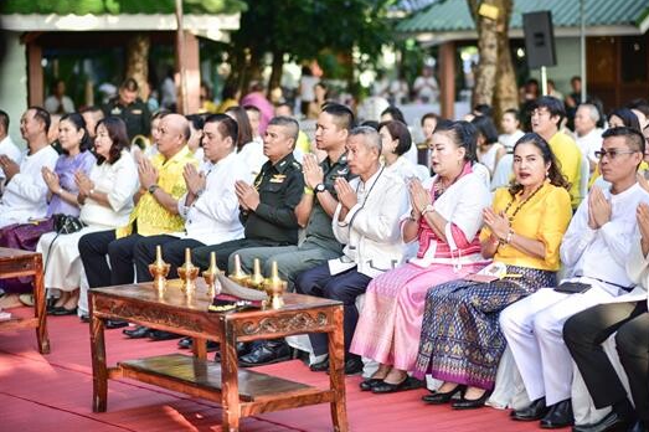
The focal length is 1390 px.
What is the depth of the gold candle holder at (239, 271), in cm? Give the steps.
Opposite edges: (232, 256), (246, 285)
Real size ≈ 17.1 cm
Size in pixels = √((246 - 232)² + (285 - 256)²) = 32 px
Depth = focal length · real size / size in pixels = 1390 · 17.1 / 32 = 742.8 cm
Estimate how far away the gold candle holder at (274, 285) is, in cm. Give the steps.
Opposite edges: (275, 261), (275, 309)
Real size ≈ 24.0 cm
Size in pixels = 309 - 261 = 48 px
Depth = focal length · real size / size in pixels = 1390 · 24.0 / 48 = 695.0 cm
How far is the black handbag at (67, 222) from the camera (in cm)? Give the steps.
Opposite edges: (52, 224), (82, 224)
Real size ≈ 24.5 cm
Size in pixels = 82 - 52 = 30 px
Depth = focal length · real size / size in pixels = 1390 · 24.5 / 30 = 1135.2 cm
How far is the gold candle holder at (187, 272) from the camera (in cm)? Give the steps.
Opposite edges: (185, 250), (195, 291)
Real size ≈ 23.1 cm
Size in pixels = √((195 - 185)² + (291 - 250)²) = 42 px
Depth = focal length · real size / size in pixels = 1390 · 23.1 / 42 = 764.5 cm
